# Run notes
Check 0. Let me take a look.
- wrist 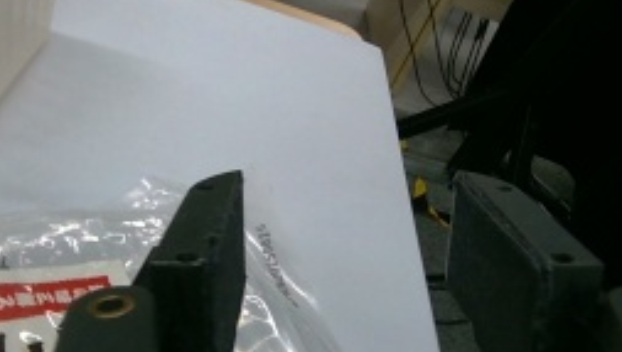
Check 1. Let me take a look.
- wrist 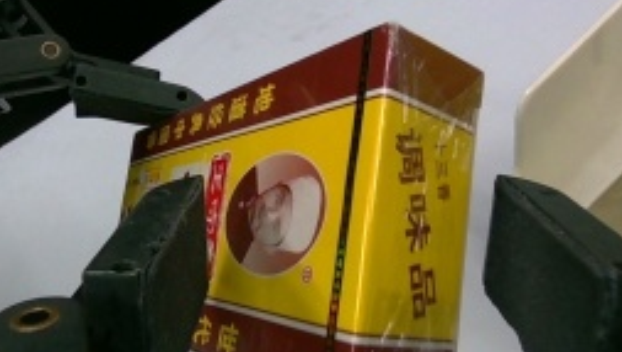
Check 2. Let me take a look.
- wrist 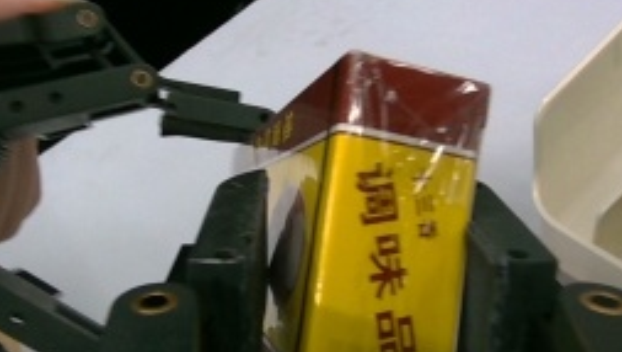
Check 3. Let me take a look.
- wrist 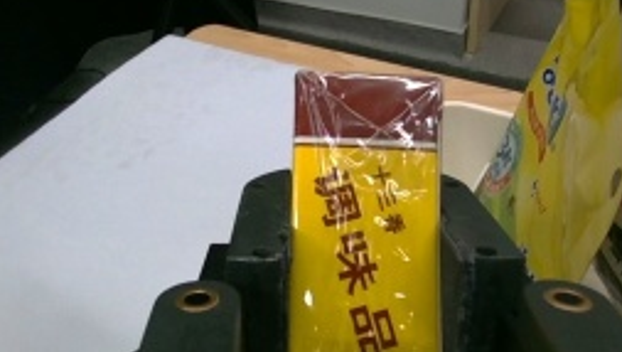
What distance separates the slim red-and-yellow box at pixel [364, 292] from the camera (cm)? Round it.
The slim red-and-yellow box at pixel [364, 292] lies at roughly 9 centimetres from the camera.
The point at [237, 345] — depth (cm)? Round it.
Measured from the camera, the point at [237, 345] is 6 centimetres away.
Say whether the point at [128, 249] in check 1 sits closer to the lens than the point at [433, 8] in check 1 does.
yes
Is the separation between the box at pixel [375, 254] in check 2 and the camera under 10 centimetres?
yes
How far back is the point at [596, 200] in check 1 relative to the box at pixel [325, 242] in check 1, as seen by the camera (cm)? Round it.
Compared with the box at pixel [325, 242] in check 1, the point at [596, 200] in check 1 is farther from the lens by 12 centimetres.
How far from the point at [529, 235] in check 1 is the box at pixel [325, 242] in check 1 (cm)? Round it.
The distance separating the box at pixel [325, 242] in check 1 and the point at [529, 235] in check 1 is roughly 3 centimetres.
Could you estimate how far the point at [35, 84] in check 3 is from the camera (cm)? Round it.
Measured from the camera, the point at [35, 84] in check 3 is 147 centimetres away.
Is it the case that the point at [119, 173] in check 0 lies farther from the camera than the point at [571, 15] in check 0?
no
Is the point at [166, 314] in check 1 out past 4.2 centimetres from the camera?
yes
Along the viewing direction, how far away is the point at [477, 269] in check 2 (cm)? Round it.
The point at [477, 269] in check 2 appears at a camera distance of 8 centimetres.
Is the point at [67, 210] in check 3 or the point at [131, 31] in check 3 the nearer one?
Checking the point at [67, 210] in check 3 against the point at [131, 31] in check 3, the one with less depth is the point at [67, 210] in check 3.
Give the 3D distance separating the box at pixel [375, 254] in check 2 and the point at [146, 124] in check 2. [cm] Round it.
The distance from the box at pixel [375, 254] in check 2 to the point at [146, 124] in check 2 is 41 centimetres.
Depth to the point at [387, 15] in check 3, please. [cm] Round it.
The point at [387, 15] in check 3 appears at a camera distance of 159 centimetres.
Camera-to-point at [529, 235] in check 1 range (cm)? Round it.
The point at [529, 235] in check 1 is at a depth of 8 centimetres.
